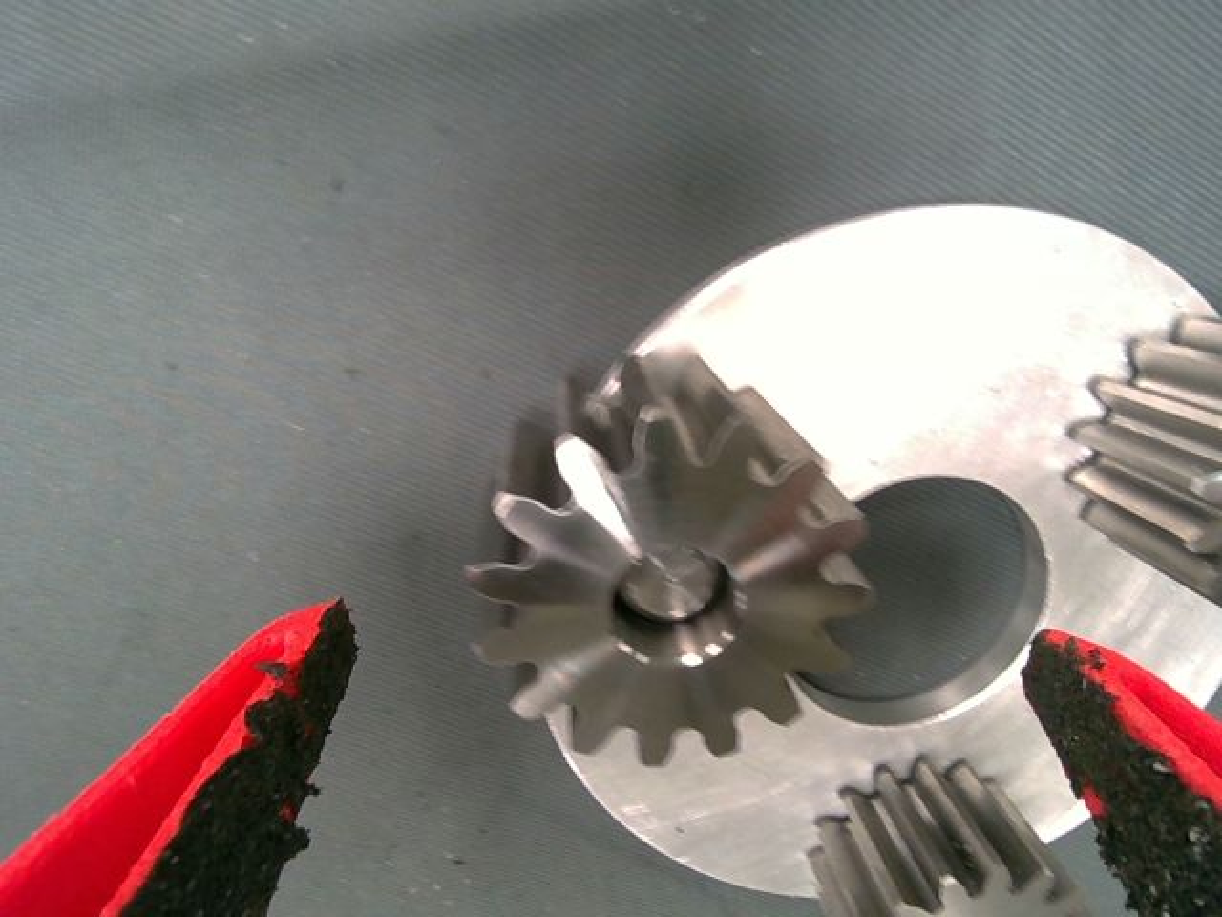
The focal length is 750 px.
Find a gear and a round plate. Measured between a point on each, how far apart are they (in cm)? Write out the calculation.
Gear: at (690, 574), depth ≈ 10.1 cm
Round plate: at (927, 342), depth ≈ 12.3 cm
Gap in the image plane ≈ 5.4 cm
Depth gap = 12.3 − 10.1 = 2.2 cm
Distance = √(gap in the image plane² + depth gap²) = √(5.4² + 2.2²) = 5.8 cm
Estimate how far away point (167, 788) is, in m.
0.068
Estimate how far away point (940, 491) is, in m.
0.137
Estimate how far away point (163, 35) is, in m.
0.103
